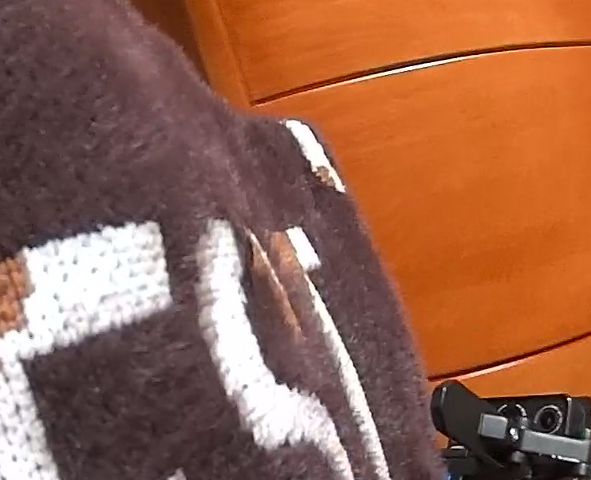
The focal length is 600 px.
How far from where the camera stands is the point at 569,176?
0.639 meters

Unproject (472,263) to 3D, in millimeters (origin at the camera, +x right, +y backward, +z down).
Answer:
(201, -651, 20)

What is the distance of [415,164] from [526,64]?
185 millimetres

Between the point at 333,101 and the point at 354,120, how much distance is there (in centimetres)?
2.9

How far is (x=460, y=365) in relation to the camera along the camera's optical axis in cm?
66.7

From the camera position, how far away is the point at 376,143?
24.80 inches

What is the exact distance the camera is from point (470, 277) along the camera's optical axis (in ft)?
2.142

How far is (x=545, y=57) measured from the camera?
2.035 feet

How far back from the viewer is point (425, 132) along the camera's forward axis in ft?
2.064

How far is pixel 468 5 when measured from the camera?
0.608 metres

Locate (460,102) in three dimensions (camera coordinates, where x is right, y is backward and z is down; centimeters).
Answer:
(18.5, -62.4, -15.4)

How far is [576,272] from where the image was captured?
0.653m

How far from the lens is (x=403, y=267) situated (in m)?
0.650

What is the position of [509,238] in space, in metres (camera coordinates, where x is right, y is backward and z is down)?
(0.245, -0.647, -0.010)

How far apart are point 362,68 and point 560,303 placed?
349 millimetres

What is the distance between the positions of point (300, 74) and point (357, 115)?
0.240 ft
